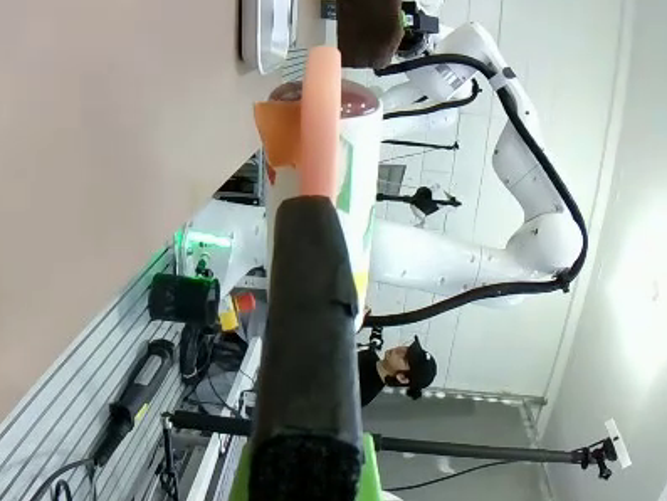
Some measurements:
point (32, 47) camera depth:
12 in
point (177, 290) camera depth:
38 in
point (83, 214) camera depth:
15 in
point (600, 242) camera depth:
166 in
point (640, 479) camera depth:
114 in
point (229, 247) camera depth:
43 in
